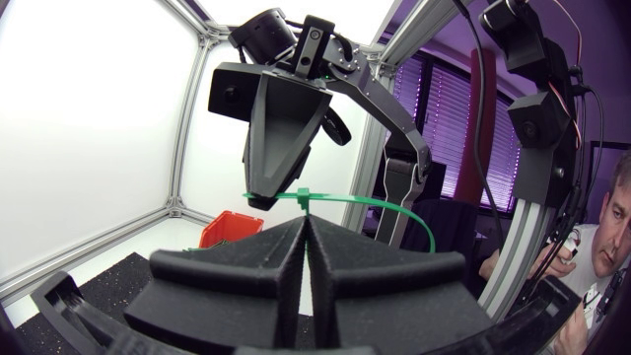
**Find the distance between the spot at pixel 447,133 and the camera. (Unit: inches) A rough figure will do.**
97

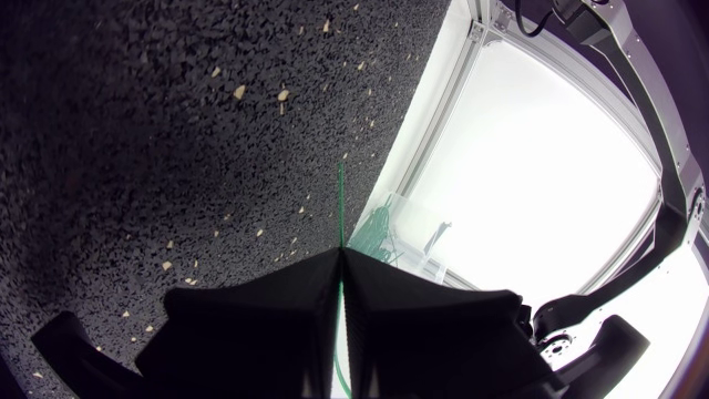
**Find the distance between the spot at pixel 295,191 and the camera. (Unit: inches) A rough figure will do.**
6

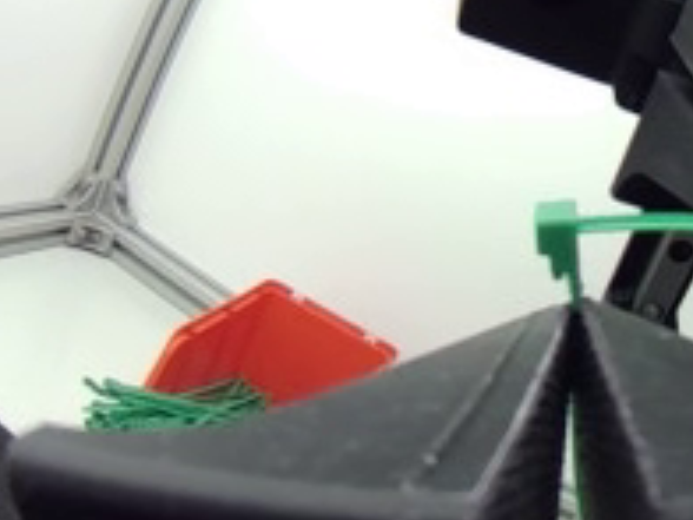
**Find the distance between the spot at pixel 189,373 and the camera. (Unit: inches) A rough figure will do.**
25

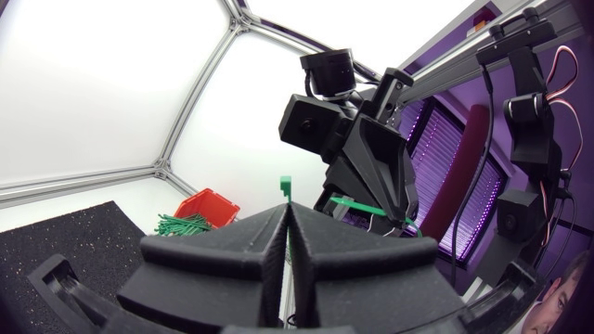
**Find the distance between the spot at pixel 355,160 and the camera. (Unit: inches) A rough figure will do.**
6

